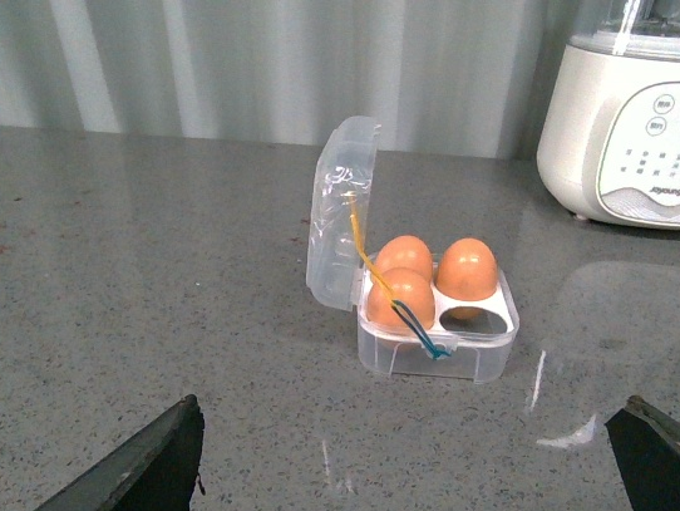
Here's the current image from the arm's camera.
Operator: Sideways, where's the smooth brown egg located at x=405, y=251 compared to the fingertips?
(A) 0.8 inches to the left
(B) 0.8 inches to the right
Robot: B
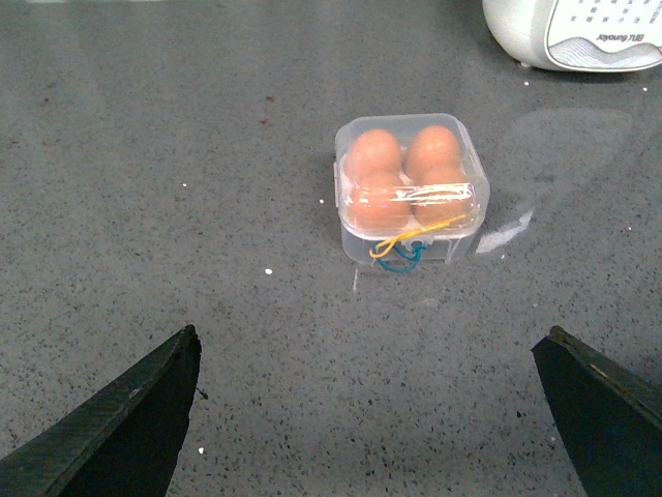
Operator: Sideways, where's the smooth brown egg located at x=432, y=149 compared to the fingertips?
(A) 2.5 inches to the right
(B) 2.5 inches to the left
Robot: A
